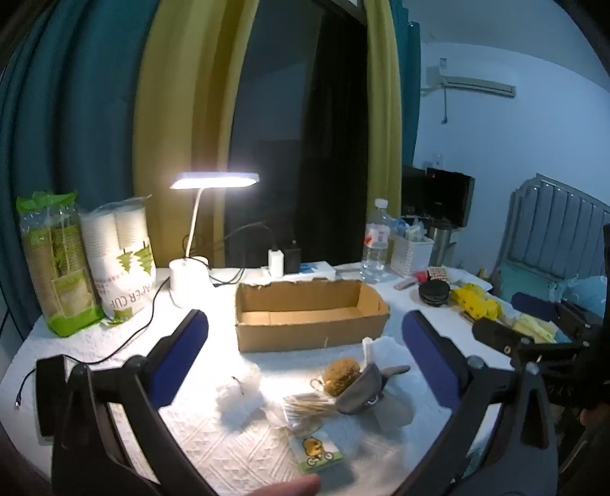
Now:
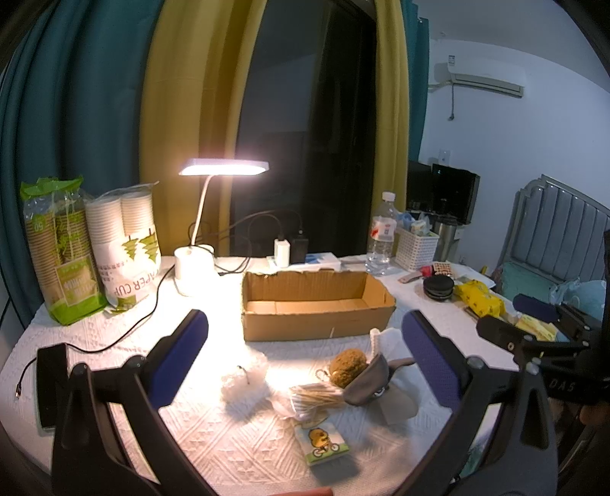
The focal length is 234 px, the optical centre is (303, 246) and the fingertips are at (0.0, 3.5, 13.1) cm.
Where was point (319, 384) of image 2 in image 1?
[312, 394]
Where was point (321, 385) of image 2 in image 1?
[314, 395]
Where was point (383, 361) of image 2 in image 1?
[375, 370]
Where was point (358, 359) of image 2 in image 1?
[351, 369]
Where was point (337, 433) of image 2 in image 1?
[331, 441]
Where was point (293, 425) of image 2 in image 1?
[287, 434]
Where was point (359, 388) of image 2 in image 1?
[351, 398]
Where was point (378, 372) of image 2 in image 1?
[370, 382]
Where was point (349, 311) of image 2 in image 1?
[342, 320]
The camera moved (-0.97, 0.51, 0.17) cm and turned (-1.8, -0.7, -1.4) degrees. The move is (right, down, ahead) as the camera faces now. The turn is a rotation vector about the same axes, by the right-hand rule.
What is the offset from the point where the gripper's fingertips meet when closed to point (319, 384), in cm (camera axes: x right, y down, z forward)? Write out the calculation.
Match in image 1: (312, 394)
Lens distortion: too large to triangulate
Estimated depth ≈ 24.4 cm
Right of the camera ≈ 1.9 cm
Down from the camera ≈ 16.4 cm
Offset = (right, down, depth) - fingertips = (1.9, 16.4, 24.4) - (0.0, 3.5, 13.1) = (1.9, 12.9, 11.3) cm
Would closing now pinch that exact spot? no
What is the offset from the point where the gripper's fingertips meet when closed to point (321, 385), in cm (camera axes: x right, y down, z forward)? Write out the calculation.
Match in image 1: (314, 395)
Lens distortion: too large to triangulate
Estimated depth ≈ 23.9 cm
Right of the camera ≈ 2.1 cm
Down from the camera ≈ 16.3 cm
Offset = (right, down, depth) - fingertips = (2.1, 16.3, 23.9) - (0.0, 3.5, 13.1) = (2.1, 12.8, 10.8) cm
Would closing now pinch that exact spot? no
